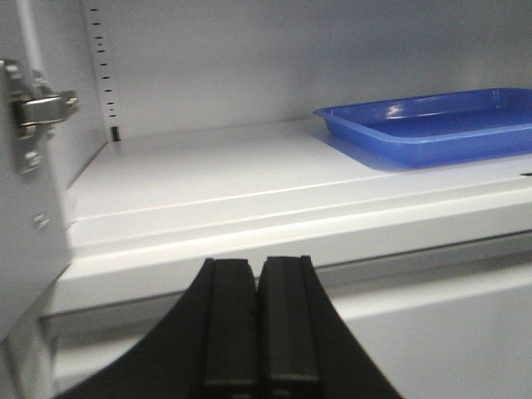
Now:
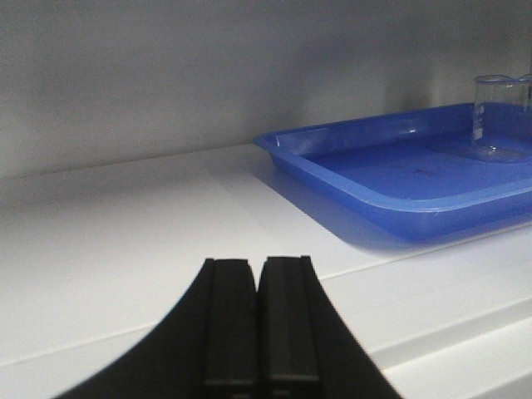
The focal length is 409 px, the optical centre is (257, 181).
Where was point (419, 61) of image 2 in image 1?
[459, 52]
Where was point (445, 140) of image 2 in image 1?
[467, 116]
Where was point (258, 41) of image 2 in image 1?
[321, 37]
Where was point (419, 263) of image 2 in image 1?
[411, 175]
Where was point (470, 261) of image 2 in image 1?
[443, 175]
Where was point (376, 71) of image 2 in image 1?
[419, 60]
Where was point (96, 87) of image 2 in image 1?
[199, 72]
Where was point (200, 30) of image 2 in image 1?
[277, 29]
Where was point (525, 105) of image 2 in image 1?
[523, 86]
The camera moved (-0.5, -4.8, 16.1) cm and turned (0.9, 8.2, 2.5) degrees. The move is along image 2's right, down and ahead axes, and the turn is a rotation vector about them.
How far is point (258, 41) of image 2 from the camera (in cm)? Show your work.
Match in image 1: (321, 37)
Lens distortion: small
With the camera's turn undone = (321, 37) rotated by (-0.9, -8.2, -2.5) degrees = (256, 44)
Shift in y = 44 − 41 = 3 px, too small to triangulate
Estimated depth ≈ 53.5 cm
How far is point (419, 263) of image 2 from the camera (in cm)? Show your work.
Match in image 1: (411, 175)
Lens distortion: small
With the camera's turn undone = (411, 175) rotated by (-0.9, -8.2, -2.5) degrees = (347, 176)
Shift in y = 176 − 263 = -87 px
Pixels from centre = 176 − 181 = -5 px
Depth = (focal length × move down − pixels from centre × move ahead) / shift = (409 × (-4.8) − (-5) × 16.1) / (-87) = (-1963.2 − (-80.5)) / (-87) = -1882.7 / (-87) = 21.6 cm
